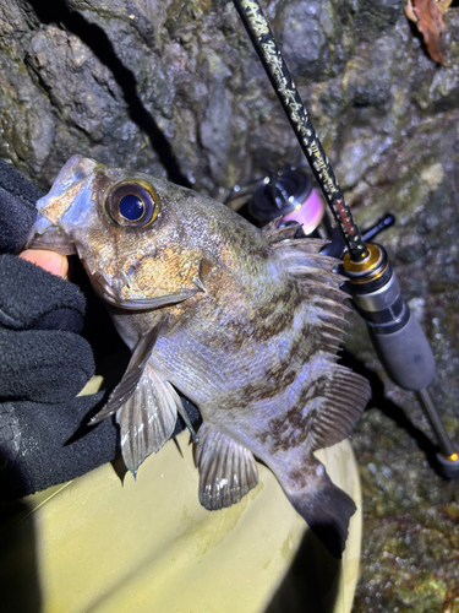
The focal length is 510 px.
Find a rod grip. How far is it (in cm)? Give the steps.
Location: (405, 354)
Endpoints: (370, 325), (425, 386)
Size in the image = sqrt((425 - 370)**2 + (386 - 325)**2) = 82 px
Physical size ~ 3.8 cm
Depth = focal length * physical size / size in the image = 510 * 3.8 / 82 = 23.6 cm
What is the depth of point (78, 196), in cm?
18.0
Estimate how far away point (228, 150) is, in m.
0.31
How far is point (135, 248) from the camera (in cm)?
18.4
